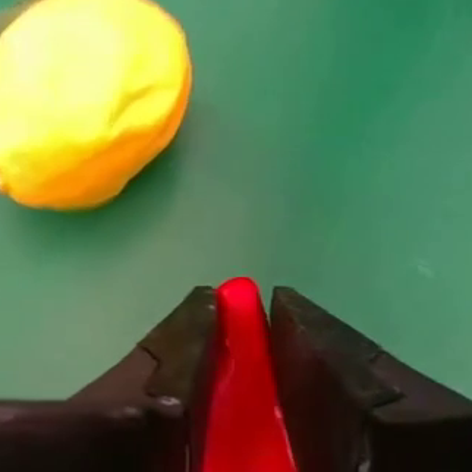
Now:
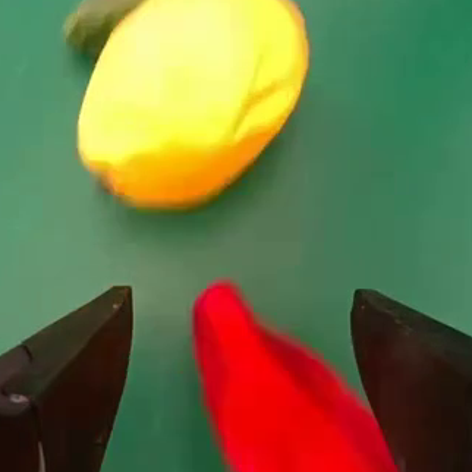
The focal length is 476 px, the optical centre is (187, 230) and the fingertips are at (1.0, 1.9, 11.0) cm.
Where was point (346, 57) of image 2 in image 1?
[239, 79]
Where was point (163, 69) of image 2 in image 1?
[42, 69]
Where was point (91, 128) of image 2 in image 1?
out of view
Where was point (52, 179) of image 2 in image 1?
out of view
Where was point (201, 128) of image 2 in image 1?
[78, 124]
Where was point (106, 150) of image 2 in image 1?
out of view
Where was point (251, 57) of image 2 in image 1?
[126, 59]
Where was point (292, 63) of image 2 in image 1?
[169, 68]
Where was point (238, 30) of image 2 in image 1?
[114, 35]
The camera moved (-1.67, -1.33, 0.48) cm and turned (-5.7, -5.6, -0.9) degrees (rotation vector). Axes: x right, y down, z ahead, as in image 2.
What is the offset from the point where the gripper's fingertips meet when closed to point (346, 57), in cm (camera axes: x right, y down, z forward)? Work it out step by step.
Match in image 1: (239, 79)
Lens distortion: small
Without the rotation = (239, 79) rotated by (5.7, 5.6, 0.9) degrees = (293, 23)
Shift in x = 293 - 346 = -53 px
Pixels from centre = 293 - 187 = 106 px
Depth = (focal length * move right - pixels from centre * move ahead) / shift = (476 * (-1.67) - 106 * 0.48) / (-53) = (-794.92 - 50.88) / (-53) = -845.8 / (-53) = 16.0 cm
Right of the camera = (x - centre x) * depth / focal length = (346 - 187) * 16.0 / 476 = 5.3 cm
Down from the camera = (y - centre y) * depth / focal length = (57 - 230) * 16.0 / 476 = -5.8 cm
From the fingertips = (right, down, depth) - fingertips = (5.3, -5.8, 16.0) - (1.0, 1.9, 11.0) = (4.3, -7.7, 5.0) cm
Between the fingers? no
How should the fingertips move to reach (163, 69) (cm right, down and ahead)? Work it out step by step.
Match in image 1: (42, 69)
Lens distortion: small
Without the rotation = (42, 69) rotated by (5.7, 5.6, 0.9) degrees = (90, 17)
Shift in x = 90 - 163 = -73 px
Pixels from centre = 90 - 187 = -97 px
Depth = (focal length * move right - pixels from centre * move ahead) / shift = (476 * (-1.67) - (-97) * 0.48) / (-73) = (-794.92 - (-46.56)) / (-73) = -748.36 / (-73) = 10.3 cm
Right of the camera = (x - centre x) * depth / focal length = (163 - 187) * 10.3 / 476 = -0.5 cm
Down from the camera = (y - centre y) * depth / focal length = (69 - 230) * 10.3 / 476 = -3.5 cm
From the fingertips = (right, down, depth) - fingertips = (-0.5, -3.5, 10.3) - (1.0, 1.9, 11.0) = (-1.5, -5.4, -0.7) cm
Between the fingers? no
